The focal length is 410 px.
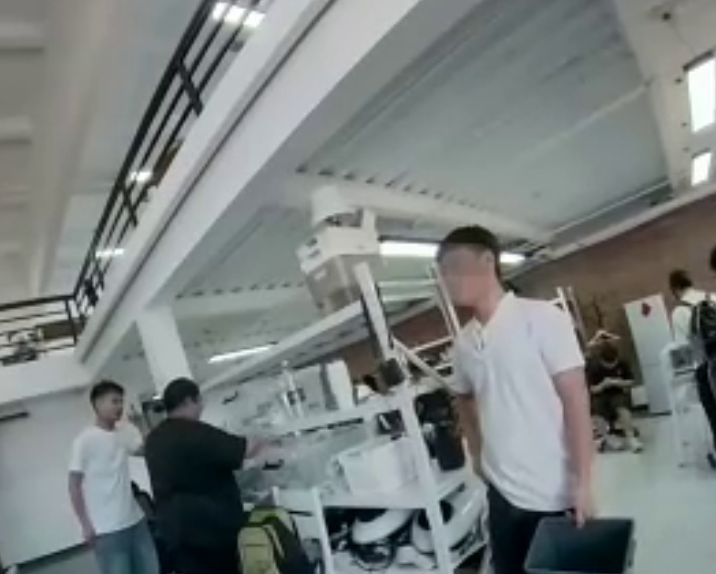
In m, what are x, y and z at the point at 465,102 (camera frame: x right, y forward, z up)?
(0.641, 2.524, 1.047)

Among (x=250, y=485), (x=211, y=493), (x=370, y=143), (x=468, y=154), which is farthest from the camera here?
(x=468, y=154)

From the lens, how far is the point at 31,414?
4032 mm

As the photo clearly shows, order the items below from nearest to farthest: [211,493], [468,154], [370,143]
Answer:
[211,493] → [370,143] → [468,154]

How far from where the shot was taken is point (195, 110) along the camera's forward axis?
2.411 m

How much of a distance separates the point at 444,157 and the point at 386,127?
0.673 meters

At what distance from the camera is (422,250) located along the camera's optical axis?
3734 millimetres

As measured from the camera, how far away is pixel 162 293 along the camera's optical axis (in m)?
2.805

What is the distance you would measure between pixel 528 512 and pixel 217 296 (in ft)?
11.166

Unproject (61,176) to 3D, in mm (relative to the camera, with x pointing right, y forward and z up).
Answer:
(-3247, 4128, 1524)

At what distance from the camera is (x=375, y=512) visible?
1910 millimetres

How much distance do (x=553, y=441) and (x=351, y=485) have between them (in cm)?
100.0

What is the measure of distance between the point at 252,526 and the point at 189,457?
414 millimetres

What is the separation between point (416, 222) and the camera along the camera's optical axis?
353.5cm

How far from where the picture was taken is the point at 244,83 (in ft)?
5.932

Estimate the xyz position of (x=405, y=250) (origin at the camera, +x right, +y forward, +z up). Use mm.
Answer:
(389, 3648, 301)

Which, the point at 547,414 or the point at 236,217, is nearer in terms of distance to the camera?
the point at 547,414

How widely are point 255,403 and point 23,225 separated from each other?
6.209 m

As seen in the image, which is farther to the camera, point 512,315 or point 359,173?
point 359,173

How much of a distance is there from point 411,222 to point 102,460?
2.859 metres

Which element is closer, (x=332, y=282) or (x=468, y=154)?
(x=332, y=282)

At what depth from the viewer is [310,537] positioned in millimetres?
1628

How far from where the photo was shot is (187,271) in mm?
2652
